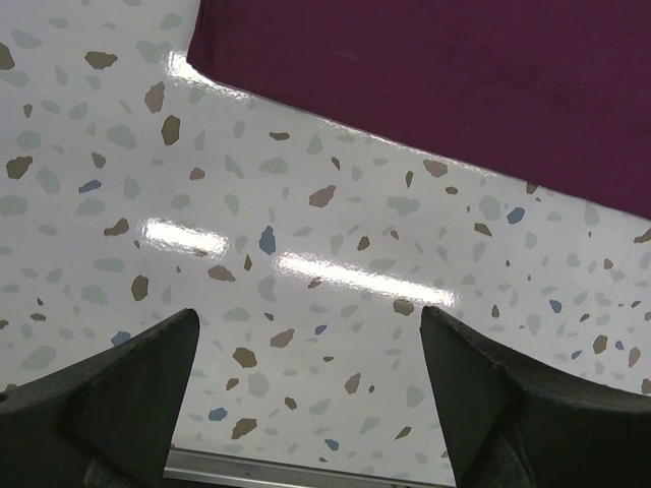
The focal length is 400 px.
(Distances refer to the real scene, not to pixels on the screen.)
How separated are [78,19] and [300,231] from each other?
0.653ft

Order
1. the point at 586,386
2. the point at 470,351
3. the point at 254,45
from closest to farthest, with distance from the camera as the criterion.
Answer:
the point at 586,386
the point at 470,351
the point at 254,45

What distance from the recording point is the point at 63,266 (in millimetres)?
287

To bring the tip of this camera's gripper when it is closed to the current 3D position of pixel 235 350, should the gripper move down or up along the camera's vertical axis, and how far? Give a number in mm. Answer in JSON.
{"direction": "down", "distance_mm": 59}

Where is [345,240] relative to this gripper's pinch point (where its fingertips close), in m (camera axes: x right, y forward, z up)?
(0.018, 0.160, 0.030)

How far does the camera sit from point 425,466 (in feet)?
1.213

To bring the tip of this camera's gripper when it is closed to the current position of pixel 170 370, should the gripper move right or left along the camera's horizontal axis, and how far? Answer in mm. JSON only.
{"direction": "left", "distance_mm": 41}

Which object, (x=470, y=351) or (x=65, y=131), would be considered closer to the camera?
(x=470, y=351)

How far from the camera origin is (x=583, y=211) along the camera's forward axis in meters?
0.327

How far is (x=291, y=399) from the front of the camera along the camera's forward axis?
0.336 metres

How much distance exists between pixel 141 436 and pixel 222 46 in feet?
0.807

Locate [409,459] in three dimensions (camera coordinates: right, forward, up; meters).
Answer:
(0.072, 0.365, -0.197)

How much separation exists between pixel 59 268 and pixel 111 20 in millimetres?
175

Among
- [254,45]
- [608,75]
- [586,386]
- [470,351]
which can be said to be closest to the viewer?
[586,386]

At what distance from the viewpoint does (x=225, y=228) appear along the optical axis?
295mm

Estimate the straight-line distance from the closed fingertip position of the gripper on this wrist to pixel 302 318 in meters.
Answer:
0.175

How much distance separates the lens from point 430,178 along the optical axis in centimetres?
30.4

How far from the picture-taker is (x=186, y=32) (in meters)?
0.261

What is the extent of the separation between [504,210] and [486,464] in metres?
0.262

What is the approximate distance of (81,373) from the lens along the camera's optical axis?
0.086 m

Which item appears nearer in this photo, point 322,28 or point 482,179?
point 322,28

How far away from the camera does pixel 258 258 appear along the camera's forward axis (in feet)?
0.996

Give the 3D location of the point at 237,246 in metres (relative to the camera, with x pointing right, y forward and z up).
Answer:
(-0.071, 0.299, 0.001)

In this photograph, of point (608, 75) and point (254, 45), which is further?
point (608, 75)

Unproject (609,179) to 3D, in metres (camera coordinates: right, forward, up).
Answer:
(0.225, 0.317, 0.055)

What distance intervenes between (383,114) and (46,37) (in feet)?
0.744

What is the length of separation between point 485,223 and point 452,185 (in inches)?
1.70
